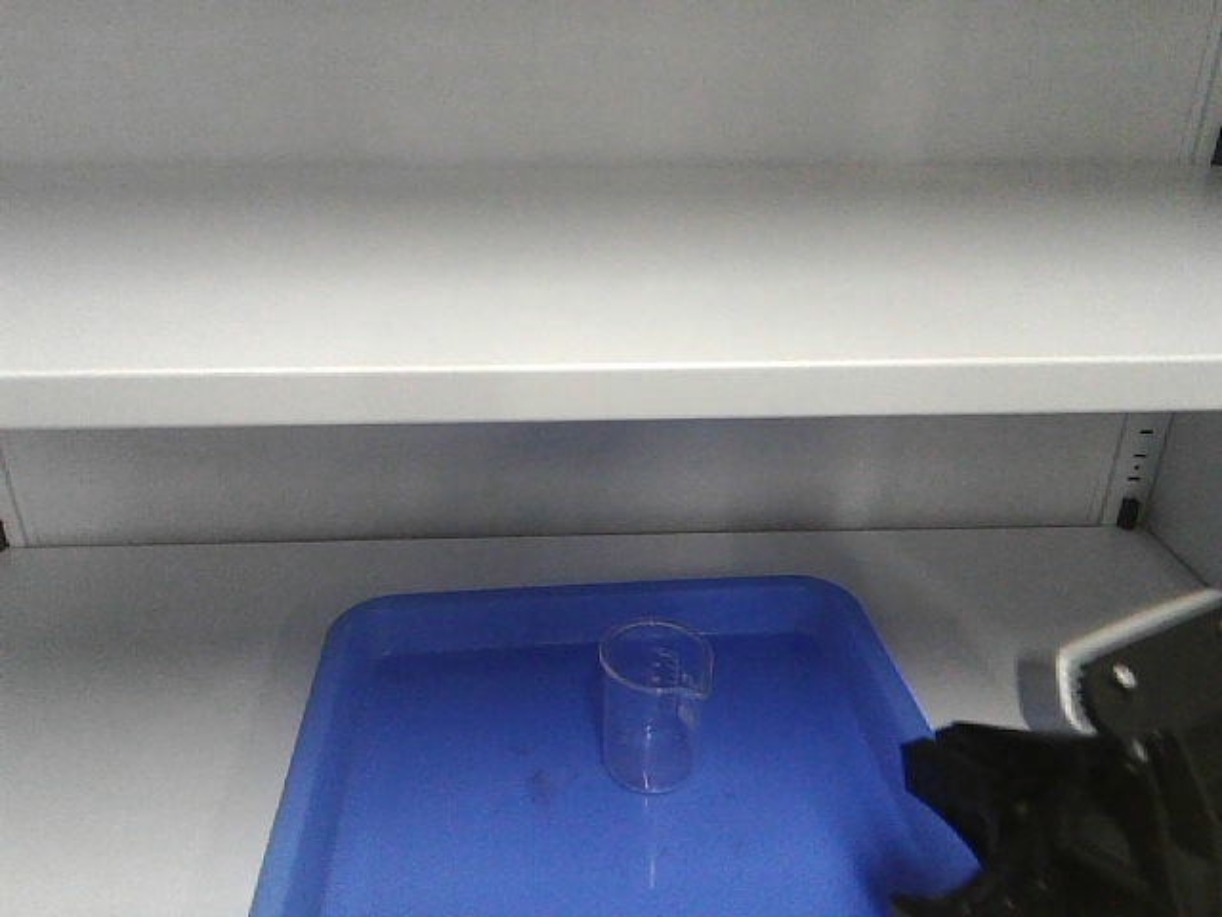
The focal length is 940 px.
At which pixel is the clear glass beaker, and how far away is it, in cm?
(650, 728), 52.6 cm
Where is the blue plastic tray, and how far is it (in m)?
(447, 751), 0.522 m
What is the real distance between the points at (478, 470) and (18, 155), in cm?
36.2
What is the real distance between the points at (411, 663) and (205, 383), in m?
0.335
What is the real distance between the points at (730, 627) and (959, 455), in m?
0.254
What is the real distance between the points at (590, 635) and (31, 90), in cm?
48.8
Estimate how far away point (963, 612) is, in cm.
64.7
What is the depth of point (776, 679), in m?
0.577
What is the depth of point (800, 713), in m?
0.551
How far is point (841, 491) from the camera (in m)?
0.733
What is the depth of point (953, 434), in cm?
72.3
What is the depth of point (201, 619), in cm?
63.4
